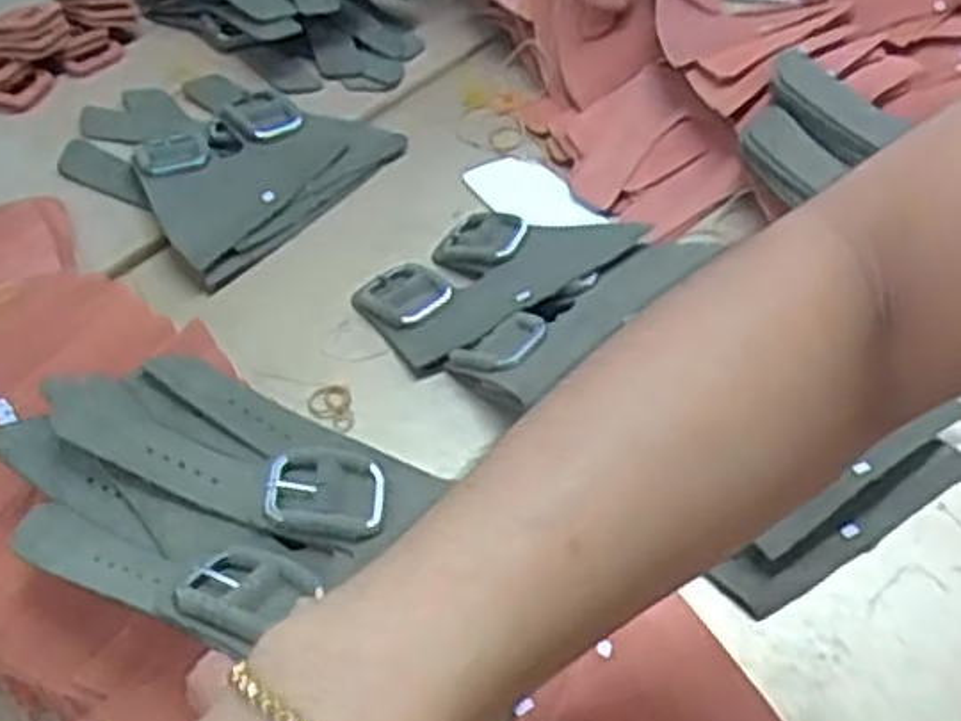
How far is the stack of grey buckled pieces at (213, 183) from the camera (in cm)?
70.6
